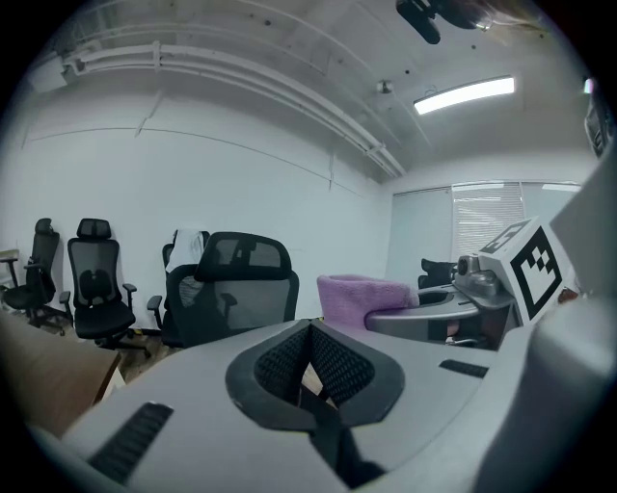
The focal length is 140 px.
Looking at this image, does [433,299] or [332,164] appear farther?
[332,164]

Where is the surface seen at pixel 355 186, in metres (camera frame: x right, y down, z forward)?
(0.783, -1.063, 2.294)

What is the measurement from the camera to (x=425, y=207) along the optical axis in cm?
199.1

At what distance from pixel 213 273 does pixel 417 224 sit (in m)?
2.762

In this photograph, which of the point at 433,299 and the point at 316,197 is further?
the point at 316,197

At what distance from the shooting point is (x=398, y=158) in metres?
2.346

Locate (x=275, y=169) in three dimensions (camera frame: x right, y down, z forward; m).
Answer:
(-0.396, -0.940, 1.585)

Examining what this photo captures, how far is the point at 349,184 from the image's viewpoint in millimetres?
2216

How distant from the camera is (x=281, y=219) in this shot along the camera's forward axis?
1.677 meters

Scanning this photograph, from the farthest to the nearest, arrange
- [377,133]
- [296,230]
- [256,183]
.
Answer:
[377,133] > [296,230] > [256,183]

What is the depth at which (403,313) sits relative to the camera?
0.114 meters

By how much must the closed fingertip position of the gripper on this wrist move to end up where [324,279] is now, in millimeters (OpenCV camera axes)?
(9, -20, 49)

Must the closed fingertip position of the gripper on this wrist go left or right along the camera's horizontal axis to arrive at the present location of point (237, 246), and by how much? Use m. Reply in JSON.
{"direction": "left", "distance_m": 0.263}

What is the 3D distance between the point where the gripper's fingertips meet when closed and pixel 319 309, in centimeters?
212.5

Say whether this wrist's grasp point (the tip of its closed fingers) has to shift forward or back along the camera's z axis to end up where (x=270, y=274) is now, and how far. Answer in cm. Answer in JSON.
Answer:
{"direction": "forward", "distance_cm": 46.4}

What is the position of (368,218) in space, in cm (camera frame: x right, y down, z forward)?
(107.6, -56.0, 248.9)

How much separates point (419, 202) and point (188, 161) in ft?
10.625

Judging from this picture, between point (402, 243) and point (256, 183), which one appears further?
point (402, 243)

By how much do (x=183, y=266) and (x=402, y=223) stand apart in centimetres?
288.7

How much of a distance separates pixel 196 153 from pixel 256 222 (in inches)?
39.20

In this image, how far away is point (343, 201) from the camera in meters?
2.161

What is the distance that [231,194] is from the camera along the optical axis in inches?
53.58

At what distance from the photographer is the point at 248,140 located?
4.519 feet

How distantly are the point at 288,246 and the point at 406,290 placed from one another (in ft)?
5.424

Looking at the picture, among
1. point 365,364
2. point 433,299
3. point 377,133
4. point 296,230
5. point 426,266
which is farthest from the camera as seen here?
point 377,133

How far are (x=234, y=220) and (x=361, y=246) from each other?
1.942 m

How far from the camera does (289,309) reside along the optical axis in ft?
2.033
